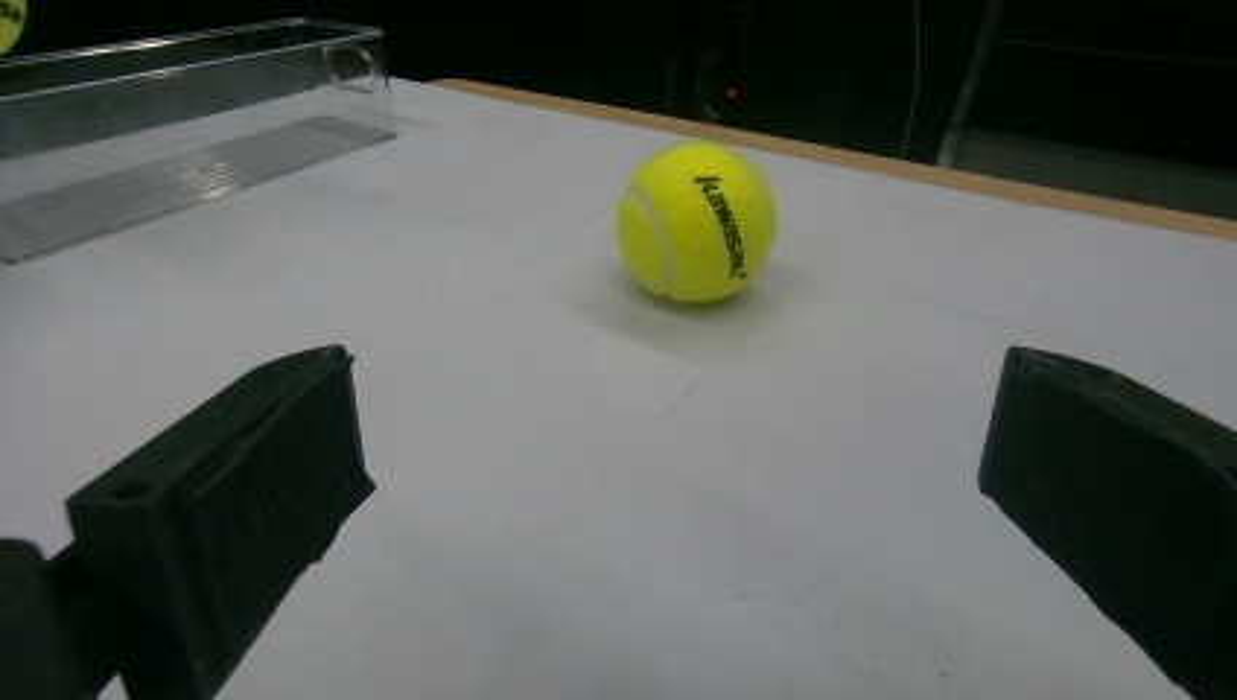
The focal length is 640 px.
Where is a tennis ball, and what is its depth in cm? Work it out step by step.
Pixel: (698, 208)
Endpoints: (695, 141), (695, 301)
Size in the image = 301 - 141 = 160 px
Actual size ≈ 6.4 cm
Distance from the camera = focal length * actual size / size in the image = 640 * 6.4 / 160 = 25.6 cm
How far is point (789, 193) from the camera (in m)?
0.389
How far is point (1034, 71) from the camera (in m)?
1.333
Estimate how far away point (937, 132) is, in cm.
146.4
